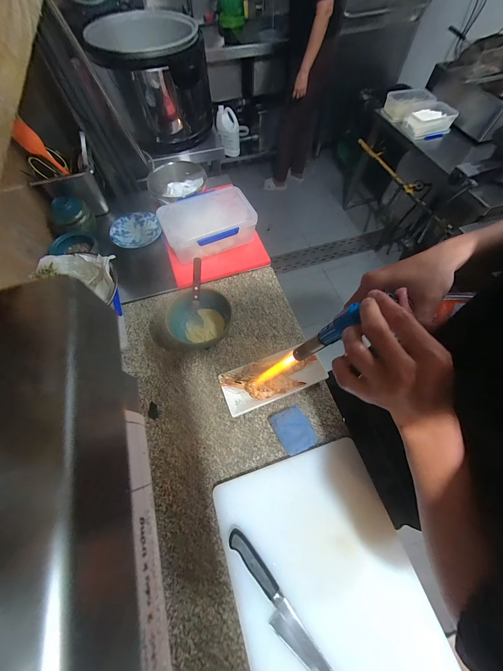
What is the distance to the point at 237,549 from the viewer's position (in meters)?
0.415

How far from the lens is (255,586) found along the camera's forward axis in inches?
15.68

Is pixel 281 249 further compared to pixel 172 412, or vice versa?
pixel 281 249

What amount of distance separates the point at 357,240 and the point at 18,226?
2.175 metres

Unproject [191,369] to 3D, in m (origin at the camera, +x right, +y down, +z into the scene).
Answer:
(-0.148, 0.083, 0.595)

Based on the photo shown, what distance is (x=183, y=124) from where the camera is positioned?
3.298 feet

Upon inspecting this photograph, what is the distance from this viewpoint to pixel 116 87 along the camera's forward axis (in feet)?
2.697

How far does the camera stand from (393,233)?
6.510ft

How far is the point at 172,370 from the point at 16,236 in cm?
51.7

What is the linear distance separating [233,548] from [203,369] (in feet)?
1.128

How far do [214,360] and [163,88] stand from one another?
3.500 ft

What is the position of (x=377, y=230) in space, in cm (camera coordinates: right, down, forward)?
(111.3, -93.2, 215.0)

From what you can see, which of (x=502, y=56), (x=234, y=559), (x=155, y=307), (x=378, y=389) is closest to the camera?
(x=378, y=389)

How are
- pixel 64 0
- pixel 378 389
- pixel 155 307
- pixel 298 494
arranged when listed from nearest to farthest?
pixel 378 389
pixel 298 494
pixel 155 307
pixel 64 0

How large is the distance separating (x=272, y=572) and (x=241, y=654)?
0.122 meters

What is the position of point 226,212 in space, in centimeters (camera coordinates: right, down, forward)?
(-6.9, -34.4, 67.8)

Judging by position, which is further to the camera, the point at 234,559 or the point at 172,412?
the point at 172,412

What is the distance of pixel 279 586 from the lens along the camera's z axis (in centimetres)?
40.6

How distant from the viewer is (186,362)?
0.602 metres

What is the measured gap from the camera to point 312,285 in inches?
70.58

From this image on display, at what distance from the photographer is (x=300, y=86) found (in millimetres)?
1542

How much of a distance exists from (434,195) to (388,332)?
2.018 m
